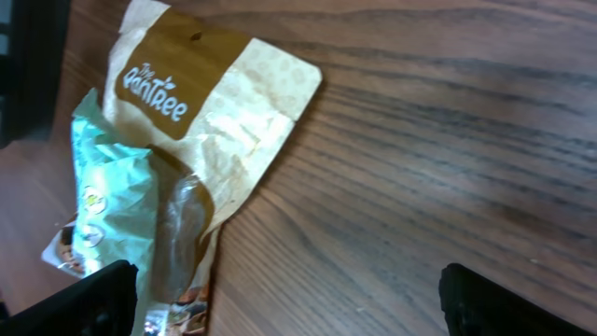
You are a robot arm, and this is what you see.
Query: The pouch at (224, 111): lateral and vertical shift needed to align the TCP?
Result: 1.4 inches to the left, 1.3 inches up
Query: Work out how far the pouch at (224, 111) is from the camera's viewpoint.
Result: 5.8 inches
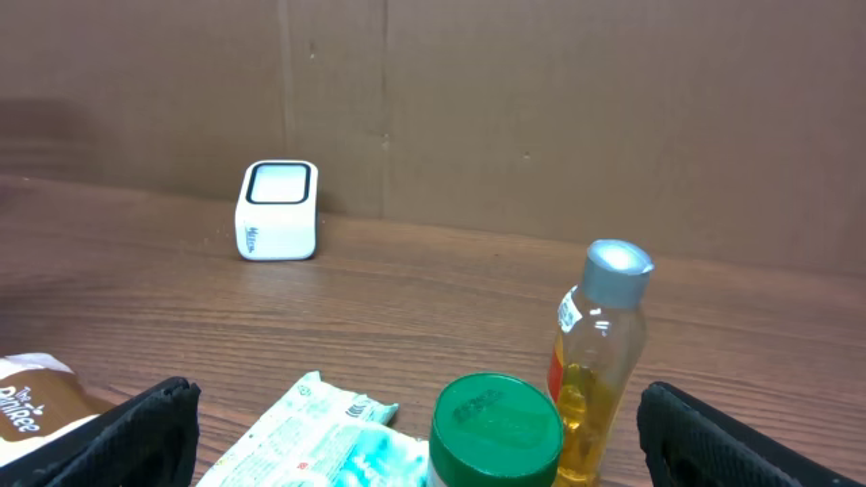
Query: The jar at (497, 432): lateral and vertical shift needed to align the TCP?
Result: 1.2 inches to the right, 3.8 inches down
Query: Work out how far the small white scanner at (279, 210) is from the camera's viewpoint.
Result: 19.8 inches
